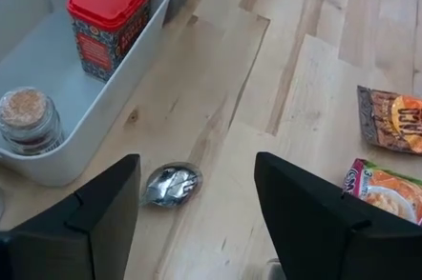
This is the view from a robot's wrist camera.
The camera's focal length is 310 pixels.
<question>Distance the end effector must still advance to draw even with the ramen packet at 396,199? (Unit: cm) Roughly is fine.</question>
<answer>Approximately 10 centimetres.</answer>
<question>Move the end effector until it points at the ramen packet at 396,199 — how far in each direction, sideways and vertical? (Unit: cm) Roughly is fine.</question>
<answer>Shift 16 centimetres right and 9 centimetres down.</answer>
